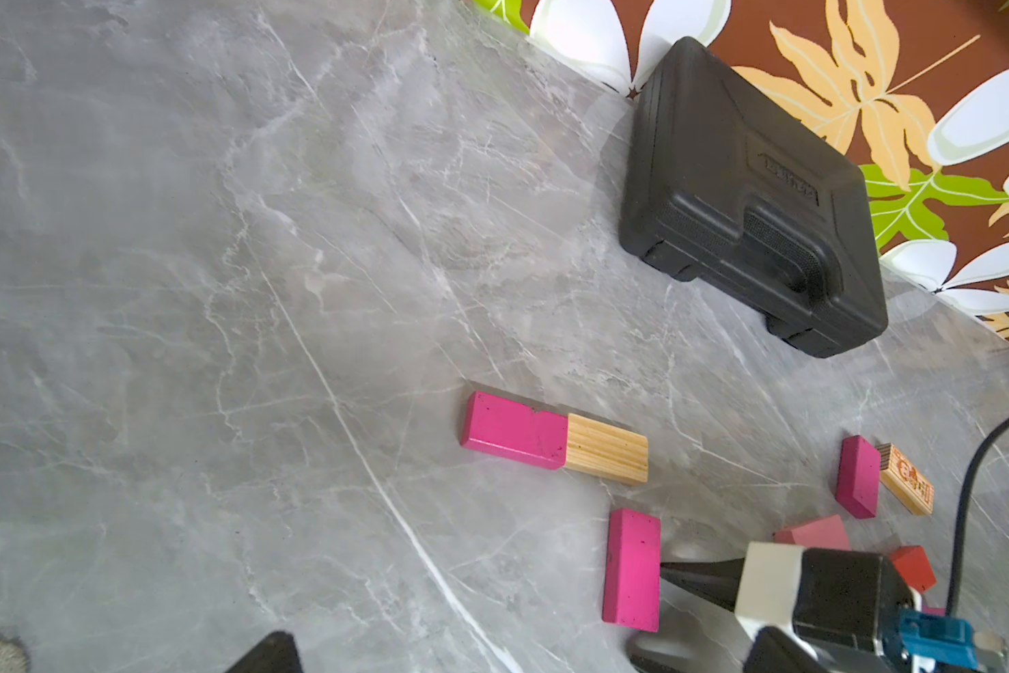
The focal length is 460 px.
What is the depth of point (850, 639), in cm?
14.3
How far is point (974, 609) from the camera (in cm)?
41.3
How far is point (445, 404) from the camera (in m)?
0.263
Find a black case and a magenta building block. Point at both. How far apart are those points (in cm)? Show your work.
Black case: pixel (744, 210), depth ~ 34.6 cm
Magenta building block: pixel (859, 464), depth ~ 38.4 cm
Gap in the image plane ~ 21.6 cm
Depth gap = 38.4 - 34.6 = 3.8 cm
Total distance = sqrt(gap in the image plane**2 + depth gap**2) = sqrt(21.6**2 + 3.8**2) = 21.9 cm
